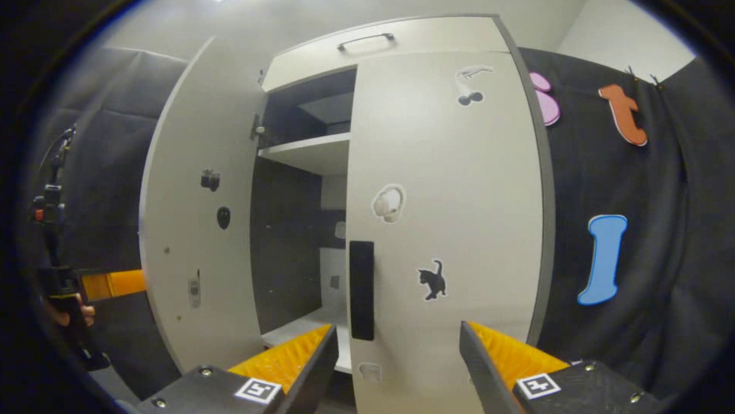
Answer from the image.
### The shelf near (x=307, y=155) is how far from the camera (mm)? Digits only.
503

### which is nearer, the point at (x=302, y=189) or the point at (x=475, y=212)
point at (x=475, y=212)

### How far back from the lens is the point at (x=229, y=185) (mm)? Digits only.
414

### Which is further off, the point at (x=226, y=246) or the point at (x=567, y=304)?
point at (x=567, y=304)

